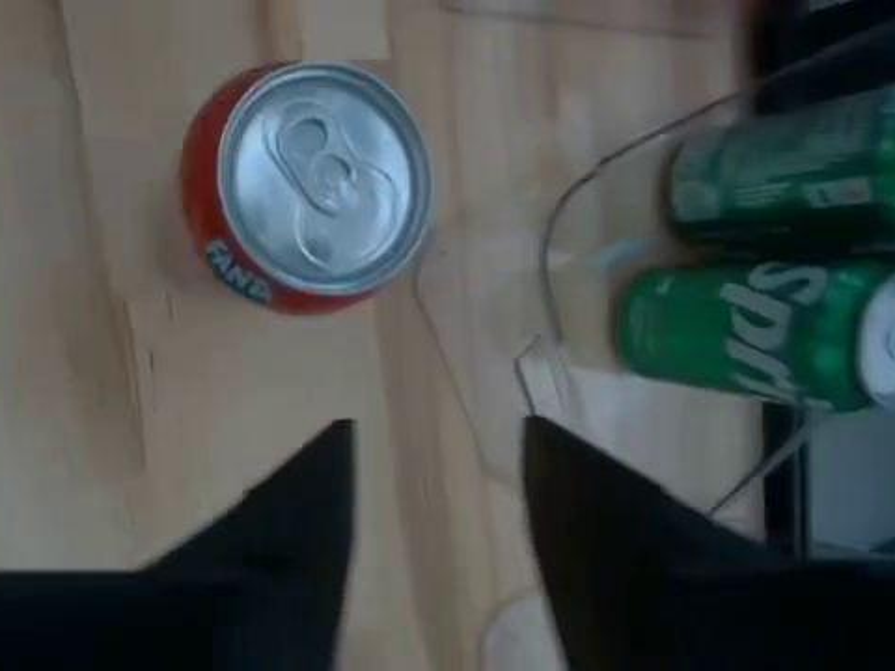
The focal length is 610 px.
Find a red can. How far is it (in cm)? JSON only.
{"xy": [306, 187], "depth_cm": 14.0}
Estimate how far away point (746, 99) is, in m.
0.374
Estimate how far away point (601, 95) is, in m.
0.329
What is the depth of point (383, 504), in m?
0.293
